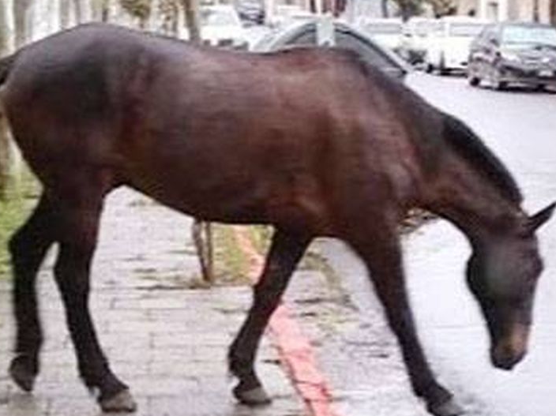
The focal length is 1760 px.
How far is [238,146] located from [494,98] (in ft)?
96.4

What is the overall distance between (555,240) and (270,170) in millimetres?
6863

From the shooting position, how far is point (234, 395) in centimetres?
777

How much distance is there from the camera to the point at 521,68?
38.7 meters

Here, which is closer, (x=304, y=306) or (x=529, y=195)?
(x=304, y=306)

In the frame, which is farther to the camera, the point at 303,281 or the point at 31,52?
the point at 303,281

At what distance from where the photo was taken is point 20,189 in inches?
613

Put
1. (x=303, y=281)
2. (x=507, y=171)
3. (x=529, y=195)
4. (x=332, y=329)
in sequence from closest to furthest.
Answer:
(x=507, y=171) < (x=332, y=329) < (x=303, y=281) < (x=529, y=195)

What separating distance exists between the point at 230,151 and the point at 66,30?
3.50 ft

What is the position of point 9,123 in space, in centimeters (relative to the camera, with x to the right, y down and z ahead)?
(-118, -37, 771)

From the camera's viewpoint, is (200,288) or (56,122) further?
(200,288)

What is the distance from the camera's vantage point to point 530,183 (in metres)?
18.6

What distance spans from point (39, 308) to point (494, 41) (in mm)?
32231

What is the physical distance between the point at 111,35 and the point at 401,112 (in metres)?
1.31

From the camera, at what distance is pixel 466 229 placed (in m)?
7.53

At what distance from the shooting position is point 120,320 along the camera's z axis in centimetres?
990

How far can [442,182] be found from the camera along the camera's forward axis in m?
7.46

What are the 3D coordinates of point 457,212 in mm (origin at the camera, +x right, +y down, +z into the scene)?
(758, 20, 7476)

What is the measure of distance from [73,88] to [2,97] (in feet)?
1.31

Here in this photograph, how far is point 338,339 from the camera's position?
32.3 feet

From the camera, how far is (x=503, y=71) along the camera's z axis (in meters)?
39.2

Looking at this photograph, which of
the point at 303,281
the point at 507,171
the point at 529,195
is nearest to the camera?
the point at 507,171

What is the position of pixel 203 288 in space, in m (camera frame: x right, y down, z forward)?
(-0.47, 0.51, 11.17)
